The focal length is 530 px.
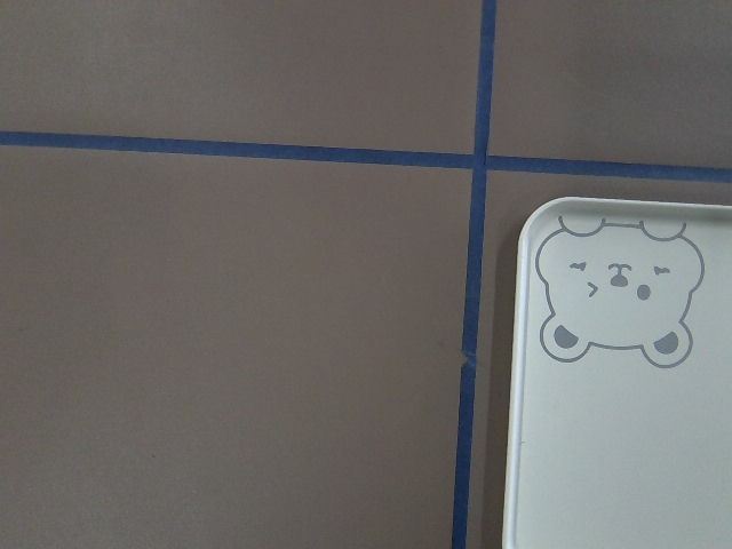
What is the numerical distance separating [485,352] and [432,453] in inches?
3.07

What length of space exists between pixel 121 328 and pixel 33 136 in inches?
5.97

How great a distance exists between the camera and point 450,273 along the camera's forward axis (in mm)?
367

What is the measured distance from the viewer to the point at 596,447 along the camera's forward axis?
35.9 centimetres

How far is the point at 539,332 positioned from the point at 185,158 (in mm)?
273

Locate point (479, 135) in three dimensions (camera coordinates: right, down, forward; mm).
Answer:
(78, -98, 368)

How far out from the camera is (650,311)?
0.36 metres

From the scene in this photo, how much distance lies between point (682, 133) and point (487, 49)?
0.476 feet

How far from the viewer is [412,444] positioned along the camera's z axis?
14.42 inches

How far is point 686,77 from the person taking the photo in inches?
14.33

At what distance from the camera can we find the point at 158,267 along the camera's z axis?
14.73 inches

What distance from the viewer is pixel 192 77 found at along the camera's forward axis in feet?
1.23

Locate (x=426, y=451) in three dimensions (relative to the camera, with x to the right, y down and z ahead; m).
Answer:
(0.041, 0.119, 0.366)

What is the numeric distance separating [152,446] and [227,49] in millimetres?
284

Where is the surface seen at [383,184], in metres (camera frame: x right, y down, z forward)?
(0.012, -0.065, 0.370)

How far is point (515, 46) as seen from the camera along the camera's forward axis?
1.207 ft

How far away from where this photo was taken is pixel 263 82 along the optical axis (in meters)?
0.37

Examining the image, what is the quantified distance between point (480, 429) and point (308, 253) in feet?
0.56
